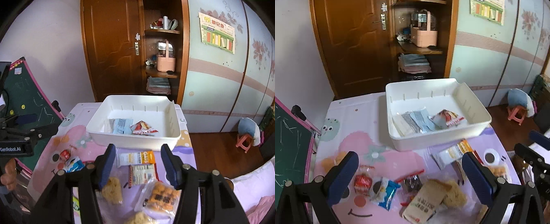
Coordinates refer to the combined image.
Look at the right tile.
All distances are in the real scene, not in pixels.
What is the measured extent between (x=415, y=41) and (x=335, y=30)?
3.041 ft

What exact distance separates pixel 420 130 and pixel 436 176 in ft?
0.460

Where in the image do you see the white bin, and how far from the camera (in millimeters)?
[475,109], 429 millimeters

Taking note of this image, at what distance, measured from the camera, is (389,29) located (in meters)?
1.165

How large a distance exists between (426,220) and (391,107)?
0.407m

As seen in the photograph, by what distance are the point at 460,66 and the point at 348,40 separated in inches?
47.94

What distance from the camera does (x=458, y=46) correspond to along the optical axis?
2.775ft

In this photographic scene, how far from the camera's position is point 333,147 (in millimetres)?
361

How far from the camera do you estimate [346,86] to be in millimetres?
1527

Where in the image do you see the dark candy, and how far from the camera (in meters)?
(412, 182), 0.275 meters

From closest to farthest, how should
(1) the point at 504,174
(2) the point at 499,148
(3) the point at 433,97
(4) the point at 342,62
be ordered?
(1) the point at 504,174
(2) the point at 499,148
(3) the point at 433,97
(4) the point at 342,62

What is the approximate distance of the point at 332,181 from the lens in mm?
59

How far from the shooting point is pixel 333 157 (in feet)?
1.104

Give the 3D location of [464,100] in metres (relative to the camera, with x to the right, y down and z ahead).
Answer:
(0.215, -0.050, 0.496)

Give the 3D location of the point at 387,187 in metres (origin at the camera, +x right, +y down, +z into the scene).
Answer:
(-0.061, 0.188, 0.268)

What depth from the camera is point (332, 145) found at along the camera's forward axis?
367 mm

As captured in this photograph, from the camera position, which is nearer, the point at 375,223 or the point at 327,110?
the point at 375,223

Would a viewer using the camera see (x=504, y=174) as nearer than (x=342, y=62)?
Yes

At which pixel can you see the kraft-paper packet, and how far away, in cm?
[425,202], 23.5 cm

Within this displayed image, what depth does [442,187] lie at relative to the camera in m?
0.248
